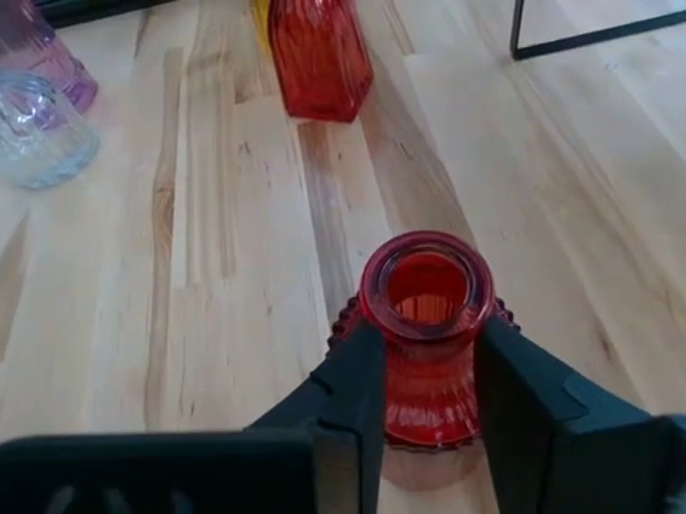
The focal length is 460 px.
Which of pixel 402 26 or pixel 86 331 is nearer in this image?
pixel 86 331

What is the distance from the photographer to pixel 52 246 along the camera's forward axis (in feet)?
1.034

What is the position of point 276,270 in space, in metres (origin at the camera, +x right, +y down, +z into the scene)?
(-0.037, 0.008, 0.270)

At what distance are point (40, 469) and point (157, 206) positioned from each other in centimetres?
30.0

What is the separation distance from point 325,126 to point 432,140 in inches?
3.05

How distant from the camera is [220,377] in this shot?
241mm

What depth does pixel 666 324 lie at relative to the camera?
8.20 inches

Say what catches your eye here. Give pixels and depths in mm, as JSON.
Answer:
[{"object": "ribbed red vase", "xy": [422, 343], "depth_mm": 98}]

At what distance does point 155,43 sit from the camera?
1.409ft

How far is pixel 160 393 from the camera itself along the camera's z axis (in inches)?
9.58

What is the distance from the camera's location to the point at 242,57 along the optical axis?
1.290 feet

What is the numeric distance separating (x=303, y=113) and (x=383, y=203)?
9.5cm

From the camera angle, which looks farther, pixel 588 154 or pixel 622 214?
pixel 588 154

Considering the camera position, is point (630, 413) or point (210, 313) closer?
point (630, 413)

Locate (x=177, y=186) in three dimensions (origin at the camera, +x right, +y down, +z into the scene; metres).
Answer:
(-0.111, -0.048, 0.324)

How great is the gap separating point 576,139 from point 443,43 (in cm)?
13.8

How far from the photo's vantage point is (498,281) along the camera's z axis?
23.8 centimetres

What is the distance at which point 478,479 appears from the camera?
0.629 feet
